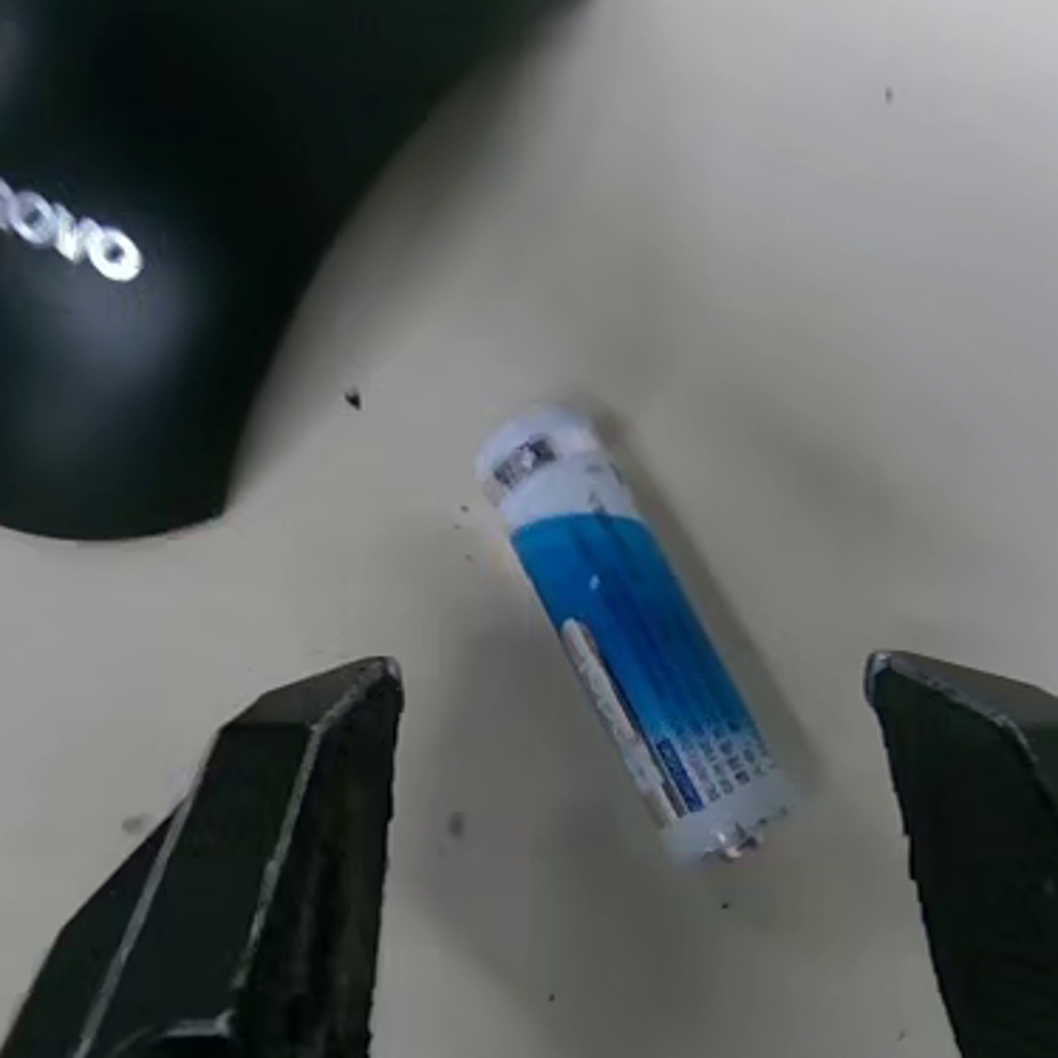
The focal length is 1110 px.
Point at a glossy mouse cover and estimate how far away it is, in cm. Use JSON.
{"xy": [123, 148], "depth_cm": 11.0}
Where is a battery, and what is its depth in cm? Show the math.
Position in the image: (646, 660)
Edges: (523, 418), (748, 852)
Size in the image = sqrt((748 - 523)**2 + (852 - 418)**2) = 489 px
True size ~ 5.2 cm
Depth = focal length * true size / size in the image = 1110 * 5.2 / 489 = 11.8 cm
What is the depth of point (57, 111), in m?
0.110
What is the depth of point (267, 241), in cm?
11.3
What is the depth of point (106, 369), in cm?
11.4
